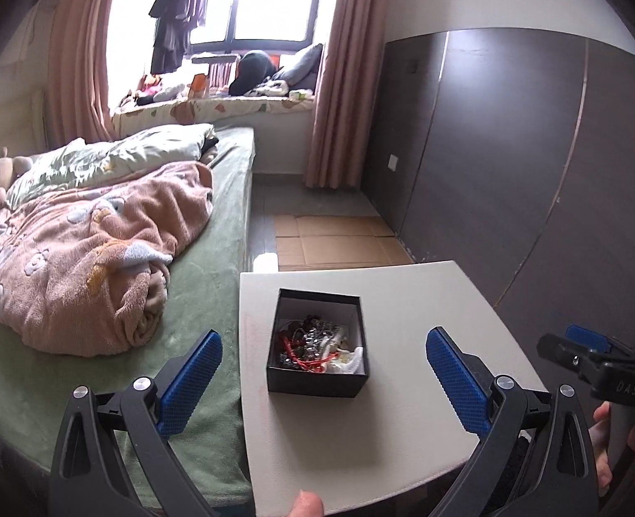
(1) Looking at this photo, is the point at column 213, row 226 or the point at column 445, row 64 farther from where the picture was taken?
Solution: point at column 445, row 64
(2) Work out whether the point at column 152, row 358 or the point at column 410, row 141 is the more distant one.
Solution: point at column 410, row 141
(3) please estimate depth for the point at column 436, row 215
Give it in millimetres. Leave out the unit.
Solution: 1071
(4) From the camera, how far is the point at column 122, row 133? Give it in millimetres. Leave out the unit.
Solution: 1273
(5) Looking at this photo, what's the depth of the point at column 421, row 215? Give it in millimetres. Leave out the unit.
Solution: 1191
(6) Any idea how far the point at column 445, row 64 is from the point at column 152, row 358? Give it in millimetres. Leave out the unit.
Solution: 1420
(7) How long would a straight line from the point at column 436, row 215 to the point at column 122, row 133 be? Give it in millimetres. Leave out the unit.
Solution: 2092
